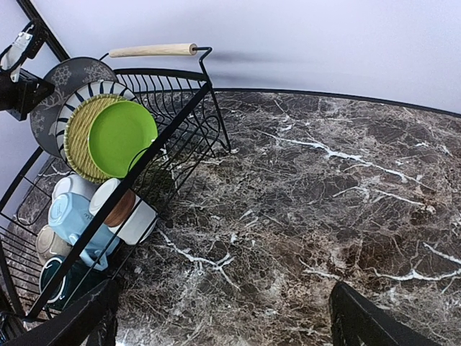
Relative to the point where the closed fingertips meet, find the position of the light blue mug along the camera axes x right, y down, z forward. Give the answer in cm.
[-22.0, 0.9, 20.7]
